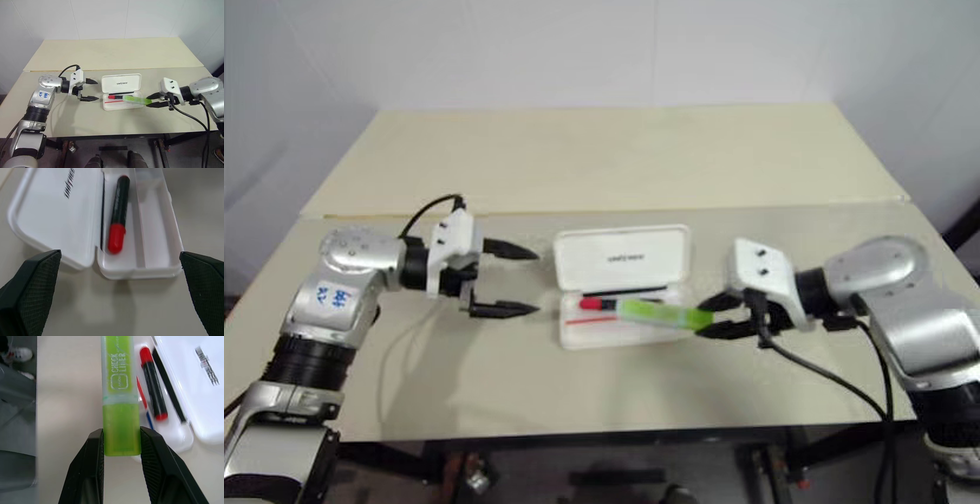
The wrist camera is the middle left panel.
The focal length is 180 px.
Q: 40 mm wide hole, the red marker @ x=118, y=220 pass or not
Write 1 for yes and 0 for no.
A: 1
